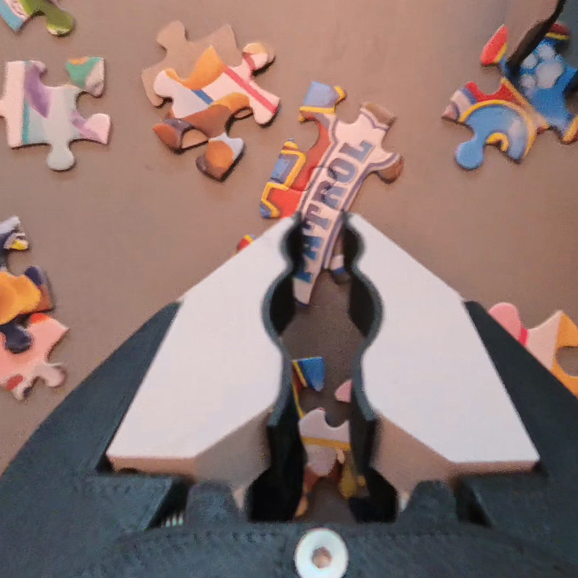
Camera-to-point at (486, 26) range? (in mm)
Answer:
141
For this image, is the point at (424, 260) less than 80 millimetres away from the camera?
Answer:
No.
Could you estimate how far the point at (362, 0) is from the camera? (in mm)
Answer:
147
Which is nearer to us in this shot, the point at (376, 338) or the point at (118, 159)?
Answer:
point at (376, 338)
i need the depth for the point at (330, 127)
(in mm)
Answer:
151
